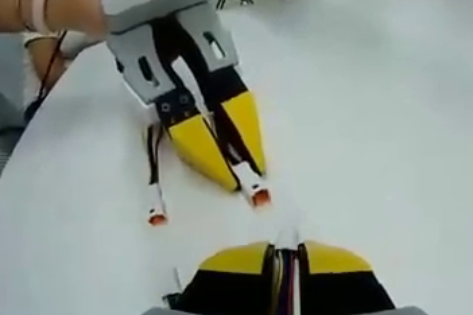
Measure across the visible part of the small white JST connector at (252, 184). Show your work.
True size ≈ 2.7 cm
Edges: (242, 163), (263, 205)
Size in the image = sqrt((263 - 242)^2 + (205 - 163)^2) = 47 px
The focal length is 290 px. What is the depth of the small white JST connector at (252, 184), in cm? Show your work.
Distance = focal length * true size / size in the image = 290 * 2.7 / 47 = 16.7 cm
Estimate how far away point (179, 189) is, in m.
0.161
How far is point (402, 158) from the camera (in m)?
0.167
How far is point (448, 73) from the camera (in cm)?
25.7
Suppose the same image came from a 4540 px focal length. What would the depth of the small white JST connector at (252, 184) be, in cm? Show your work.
Distance = focal length * true size / size in the image = 4540 * 2.7 / 47 = 260.8 cm
